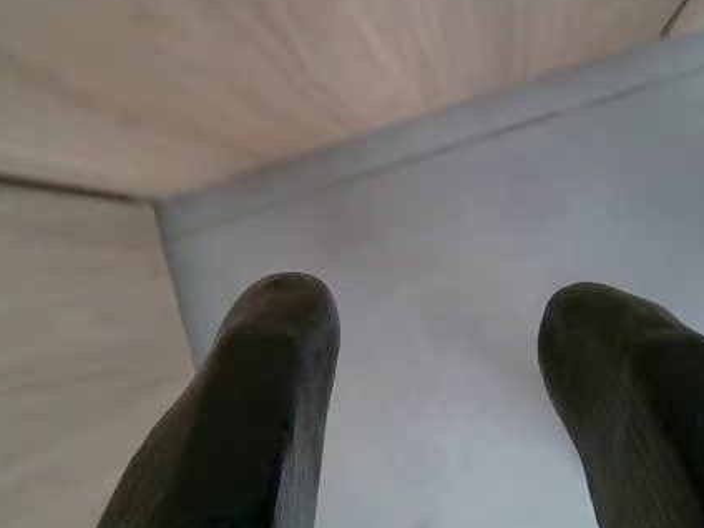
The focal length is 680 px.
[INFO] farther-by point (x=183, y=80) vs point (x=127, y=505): 287 millimeters
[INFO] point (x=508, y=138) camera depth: 603 millimeters
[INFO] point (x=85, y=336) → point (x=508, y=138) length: 393 millimeters
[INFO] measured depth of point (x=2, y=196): 453 millimeters
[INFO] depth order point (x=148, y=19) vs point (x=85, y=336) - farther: point (x=85, y=336)
